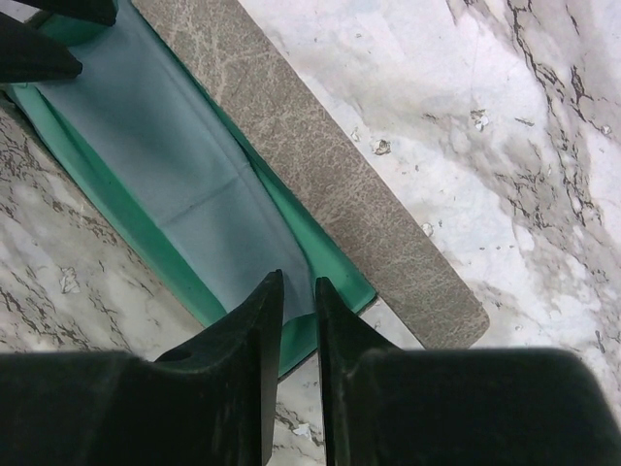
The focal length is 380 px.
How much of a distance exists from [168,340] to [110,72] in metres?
0.11

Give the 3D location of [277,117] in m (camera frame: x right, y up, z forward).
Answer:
(-0.007, 0.024, 0.078)

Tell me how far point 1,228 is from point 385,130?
166 millimetres

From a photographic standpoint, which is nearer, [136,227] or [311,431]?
[136,227]

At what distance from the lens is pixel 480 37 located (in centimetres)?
16.2

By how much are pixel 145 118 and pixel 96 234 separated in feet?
0.17

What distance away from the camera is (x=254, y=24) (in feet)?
0.25

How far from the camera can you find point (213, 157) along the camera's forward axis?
0.488 feet

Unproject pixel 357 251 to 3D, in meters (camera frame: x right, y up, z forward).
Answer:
(0.010, -0.004, 0.083)

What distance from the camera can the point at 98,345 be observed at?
0.17 m

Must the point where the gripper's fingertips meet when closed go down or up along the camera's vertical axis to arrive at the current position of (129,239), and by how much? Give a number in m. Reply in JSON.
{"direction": "up", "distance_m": 0.018}

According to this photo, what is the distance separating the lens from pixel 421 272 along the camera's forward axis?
8.4 cm

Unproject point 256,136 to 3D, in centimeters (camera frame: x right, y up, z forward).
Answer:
(-1.2, 2.0, 7.8)

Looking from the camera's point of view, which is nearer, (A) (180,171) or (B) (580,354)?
(A) (180,171)

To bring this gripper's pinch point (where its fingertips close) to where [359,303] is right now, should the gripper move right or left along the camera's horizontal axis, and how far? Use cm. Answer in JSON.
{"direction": "right", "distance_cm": 2.5}

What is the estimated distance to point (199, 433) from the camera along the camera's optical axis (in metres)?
0.05

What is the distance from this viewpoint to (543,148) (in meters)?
0.17

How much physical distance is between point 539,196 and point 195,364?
0.551ft

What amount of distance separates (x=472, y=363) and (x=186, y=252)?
136 mm

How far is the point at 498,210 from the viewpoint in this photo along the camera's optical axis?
17.2 cm

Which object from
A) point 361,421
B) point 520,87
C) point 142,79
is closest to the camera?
point 361,421

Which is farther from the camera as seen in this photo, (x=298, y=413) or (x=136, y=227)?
(x=298, y=413)

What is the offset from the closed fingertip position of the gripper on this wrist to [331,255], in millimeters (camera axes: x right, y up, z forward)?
(13, 11, 11)

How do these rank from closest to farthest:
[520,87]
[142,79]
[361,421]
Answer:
[361,421] → [142,79] → [520,87]

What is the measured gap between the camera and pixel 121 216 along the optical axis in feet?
0.47

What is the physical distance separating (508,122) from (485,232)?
5.0 cm

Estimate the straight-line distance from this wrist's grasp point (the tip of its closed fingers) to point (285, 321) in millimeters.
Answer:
17
